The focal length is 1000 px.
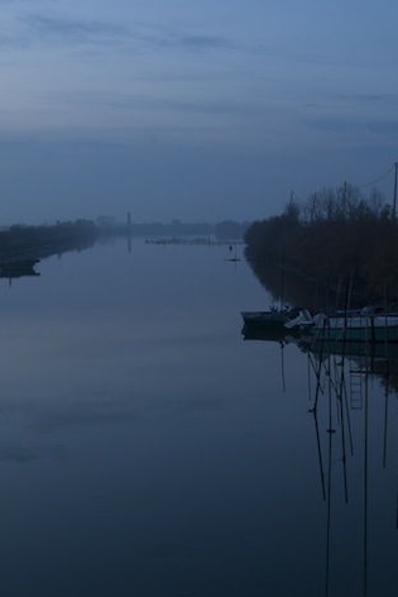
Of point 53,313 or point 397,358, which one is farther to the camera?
point 53,313

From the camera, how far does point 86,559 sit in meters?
6.20

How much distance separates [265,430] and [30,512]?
3.42 m

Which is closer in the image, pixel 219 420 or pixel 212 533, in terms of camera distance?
pixel 212 533

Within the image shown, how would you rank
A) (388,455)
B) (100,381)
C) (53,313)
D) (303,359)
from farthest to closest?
(53,313)
(303,359)
(100,381)
(388,455)

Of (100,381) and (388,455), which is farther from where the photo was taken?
(100,381)

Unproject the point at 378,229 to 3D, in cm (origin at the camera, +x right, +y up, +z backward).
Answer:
(465, 179, -2577)

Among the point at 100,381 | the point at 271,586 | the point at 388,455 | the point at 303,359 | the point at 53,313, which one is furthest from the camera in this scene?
the point at 53,313

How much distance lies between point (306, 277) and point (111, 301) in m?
9.41

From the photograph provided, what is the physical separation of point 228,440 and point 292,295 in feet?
58.9

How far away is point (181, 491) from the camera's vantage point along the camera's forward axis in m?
7.71

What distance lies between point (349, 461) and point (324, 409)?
8.21ft

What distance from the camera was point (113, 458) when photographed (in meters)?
8.73

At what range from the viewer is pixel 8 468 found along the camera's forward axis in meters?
8.47

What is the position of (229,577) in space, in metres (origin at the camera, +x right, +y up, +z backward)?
(0.18, -1.66, -5.92)

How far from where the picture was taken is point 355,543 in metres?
6.64

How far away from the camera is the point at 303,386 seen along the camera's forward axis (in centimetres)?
1295

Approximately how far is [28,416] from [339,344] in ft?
21.7

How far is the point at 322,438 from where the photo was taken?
975 cm

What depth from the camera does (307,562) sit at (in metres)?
6.22

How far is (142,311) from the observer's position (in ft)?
73.8

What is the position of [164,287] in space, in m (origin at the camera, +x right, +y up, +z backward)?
(-1.04, 0.33, -30.53)

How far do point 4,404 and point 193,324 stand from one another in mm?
8869
